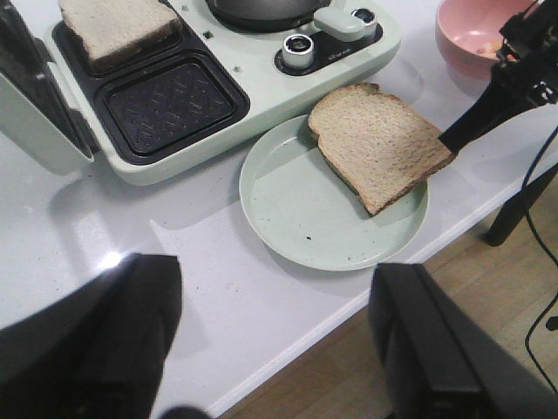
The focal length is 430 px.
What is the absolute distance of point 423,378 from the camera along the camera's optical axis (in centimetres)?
7.4

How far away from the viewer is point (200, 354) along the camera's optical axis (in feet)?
1.182

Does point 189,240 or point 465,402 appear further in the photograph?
point 189,240

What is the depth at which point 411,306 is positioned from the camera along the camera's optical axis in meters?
0.092

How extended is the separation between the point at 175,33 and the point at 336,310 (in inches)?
13.64

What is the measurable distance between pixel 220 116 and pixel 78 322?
0.355m

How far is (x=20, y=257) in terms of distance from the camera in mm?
408

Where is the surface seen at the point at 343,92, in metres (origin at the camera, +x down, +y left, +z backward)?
(-0.106, -0.069, -0.465)

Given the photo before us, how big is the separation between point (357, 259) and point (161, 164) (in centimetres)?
20.0

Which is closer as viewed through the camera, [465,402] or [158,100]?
[465,402]

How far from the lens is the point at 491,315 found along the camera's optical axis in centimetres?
115.9

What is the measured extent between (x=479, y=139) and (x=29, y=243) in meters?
0.479

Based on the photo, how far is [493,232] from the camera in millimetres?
1239

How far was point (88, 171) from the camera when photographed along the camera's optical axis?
459 mm

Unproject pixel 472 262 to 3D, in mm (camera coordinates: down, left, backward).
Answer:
(208, -555, -1241)

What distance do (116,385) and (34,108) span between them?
264 millimetres

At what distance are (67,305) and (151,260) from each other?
2.7 centimetres

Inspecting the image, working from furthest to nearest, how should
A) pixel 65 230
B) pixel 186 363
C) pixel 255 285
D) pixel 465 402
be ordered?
pixel 65 230 → pixel 255 285 → pixel 186 363 → pixel 465 402

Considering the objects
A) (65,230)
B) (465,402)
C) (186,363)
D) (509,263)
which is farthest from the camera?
(509,263)

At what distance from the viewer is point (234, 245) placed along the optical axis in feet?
1.349

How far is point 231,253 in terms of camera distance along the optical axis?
407 mm

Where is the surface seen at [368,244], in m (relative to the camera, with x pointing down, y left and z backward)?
(0.052, -0.084, -0.405)

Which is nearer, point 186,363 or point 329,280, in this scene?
point 186,363
